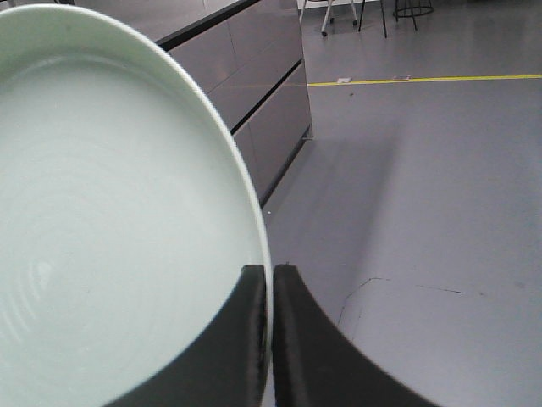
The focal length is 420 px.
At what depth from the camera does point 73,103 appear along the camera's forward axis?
156 mm

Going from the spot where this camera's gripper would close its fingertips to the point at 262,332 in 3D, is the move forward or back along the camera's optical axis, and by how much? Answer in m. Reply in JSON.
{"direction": "back", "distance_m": 0.035}

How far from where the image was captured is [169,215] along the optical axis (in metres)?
0.148

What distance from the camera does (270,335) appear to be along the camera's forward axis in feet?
0.282

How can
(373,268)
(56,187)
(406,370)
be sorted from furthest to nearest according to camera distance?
1. (373,268)
2. (406,370)
3. (56,187)

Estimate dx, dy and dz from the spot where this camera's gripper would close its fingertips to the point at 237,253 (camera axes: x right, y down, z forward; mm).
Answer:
(-11, -9, 20)

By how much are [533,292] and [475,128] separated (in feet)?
3.674

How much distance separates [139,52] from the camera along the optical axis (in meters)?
0.134

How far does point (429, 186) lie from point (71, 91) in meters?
1.859

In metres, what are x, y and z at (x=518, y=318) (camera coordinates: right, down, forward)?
(0.743, 0.377, 1.260)

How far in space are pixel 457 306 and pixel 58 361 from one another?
139.2 cm

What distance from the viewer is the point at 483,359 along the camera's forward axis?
1.188m

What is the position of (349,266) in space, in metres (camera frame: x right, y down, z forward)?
(0.303, 0.286, 1.601)

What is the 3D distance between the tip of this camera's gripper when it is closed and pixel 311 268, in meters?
1.551

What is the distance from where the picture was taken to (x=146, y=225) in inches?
5.91

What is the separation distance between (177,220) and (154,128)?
0.035 metres

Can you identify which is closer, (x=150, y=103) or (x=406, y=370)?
(x=150, y=103)

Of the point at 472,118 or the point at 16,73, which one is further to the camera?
the point at 472,118

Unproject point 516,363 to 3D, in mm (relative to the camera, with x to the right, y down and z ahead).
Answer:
(682, 475, 1168)

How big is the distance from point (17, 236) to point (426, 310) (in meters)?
1.399

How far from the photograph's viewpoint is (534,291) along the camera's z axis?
1326mm

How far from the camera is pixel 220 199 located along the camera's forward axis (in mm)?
143

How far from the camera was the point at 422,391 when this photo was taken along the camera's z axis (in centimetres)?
115.8

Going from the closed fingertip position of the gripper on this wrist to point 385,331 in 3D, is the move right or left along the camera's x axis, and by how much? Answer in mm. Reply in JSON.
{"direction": "right", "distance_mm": 368}

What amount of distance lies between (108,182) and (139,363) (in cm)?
6.6

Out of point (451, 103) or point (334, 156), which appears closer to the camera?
point (334, 156)

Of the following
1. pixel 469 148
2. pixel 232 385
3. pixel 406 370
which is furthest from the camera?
pixel 469 148
